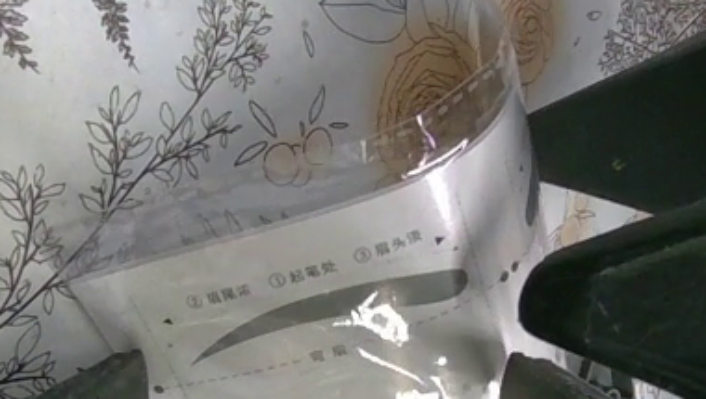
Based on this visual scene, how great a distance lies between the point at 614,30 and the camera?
25.0 cm

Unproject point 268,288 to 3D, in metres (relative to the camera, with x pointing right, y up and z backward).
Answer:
(-0.015, -0.015, -0.136)

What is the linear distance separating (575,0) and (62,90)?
154 millimetres

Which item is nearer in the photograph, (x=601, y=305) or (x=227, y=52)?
(x=601, y=305)

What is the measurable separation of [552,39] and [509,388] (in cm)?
12.1

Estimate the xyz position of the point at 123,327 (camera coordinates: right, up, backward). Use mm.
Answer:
(-41, -23, -140)

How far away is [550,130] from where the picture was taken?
21.2 cm

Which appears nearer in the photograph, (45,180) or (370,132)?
(45,180)

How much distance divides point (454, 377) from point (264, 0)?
81mm

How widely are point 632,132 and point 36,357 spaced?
15.4cm

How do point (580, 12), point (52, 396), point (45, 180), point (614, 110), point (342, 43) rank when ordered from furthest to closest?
point (580, 12) > point (614, 110) > point (342, 43) > point (45, 180) > point (52, 396)

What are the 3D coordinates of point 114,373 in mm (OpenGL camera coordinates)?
(-40, -29, -130)

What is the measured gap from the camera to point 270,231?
133 millimetres

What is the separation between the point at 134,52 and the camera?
0.465 ft

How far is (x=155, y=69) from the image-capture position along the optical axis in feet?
0.475

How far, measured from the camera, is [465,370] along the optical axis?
147 millimetres

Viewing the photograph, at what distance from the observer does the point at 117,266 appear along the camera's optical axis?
0.137 meters

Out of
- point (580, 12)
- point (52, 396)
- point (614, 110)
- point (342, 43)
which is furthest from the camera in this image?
point (580, 12)

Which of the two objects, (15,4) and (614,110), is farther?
(614,110)

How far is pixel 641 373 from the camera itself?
5.02 inches

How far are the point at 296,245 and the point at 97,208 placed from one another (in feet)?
0.122

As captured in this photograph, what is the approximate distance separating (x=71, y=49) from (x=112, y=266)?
0.037m

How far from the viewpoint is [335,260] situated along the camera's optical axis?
0.134 m
